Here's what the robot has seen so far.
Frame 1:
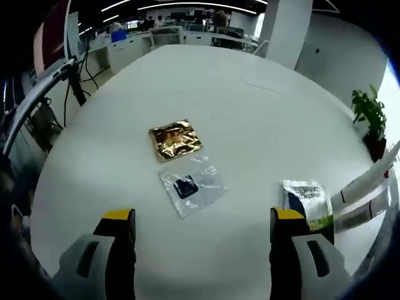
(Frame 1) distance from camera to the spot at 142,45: 1478 mm
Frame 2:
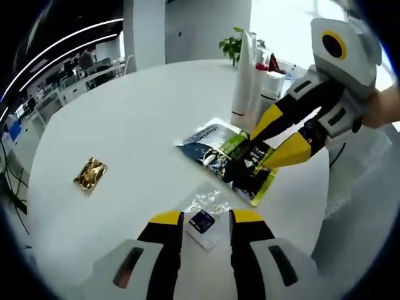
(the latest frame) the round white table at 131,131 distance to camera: 246 mm
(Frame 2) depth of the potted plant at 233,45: 711 mm
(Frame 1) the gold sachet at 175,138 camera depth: 186 mm
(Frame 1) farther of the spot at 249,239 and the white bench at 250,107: the white bench at 250,107
